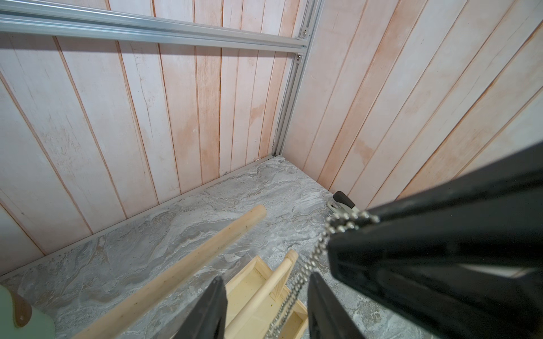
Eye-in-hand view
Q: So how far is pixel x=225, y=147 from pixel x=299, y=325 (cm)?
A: I get 45.3 cm.
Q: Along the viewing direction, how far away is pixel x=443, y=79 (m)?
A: About 0.433 m from the camera.
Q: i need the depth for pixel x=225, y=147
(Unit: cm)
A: Somewhere near 58.3 cm.
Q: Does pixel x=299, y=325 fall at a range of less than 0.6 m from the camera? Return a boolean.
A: True
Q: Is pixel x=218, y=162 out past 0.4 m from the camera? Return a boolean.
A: True
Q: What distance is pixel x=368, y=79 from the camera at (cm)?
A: 52.5 cm.
